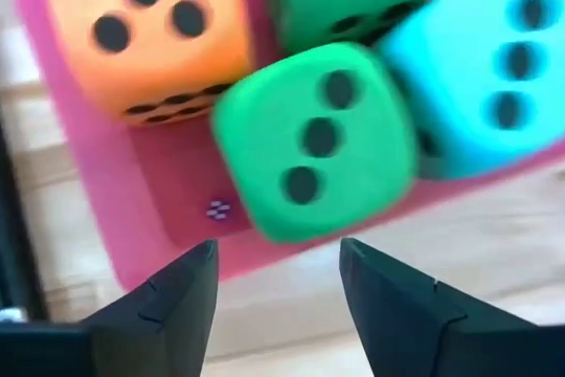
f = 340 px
For reaching the green die at (314, 129), does the orange die at (158, 52) go up or down in the picture?

down

Is the orange die at (158, 52) to be moved right or left in the image to line up with the gripper, which stays still?

right

Which side of the green die at (314, 129) are the jaws on in the picture, left or right?

left

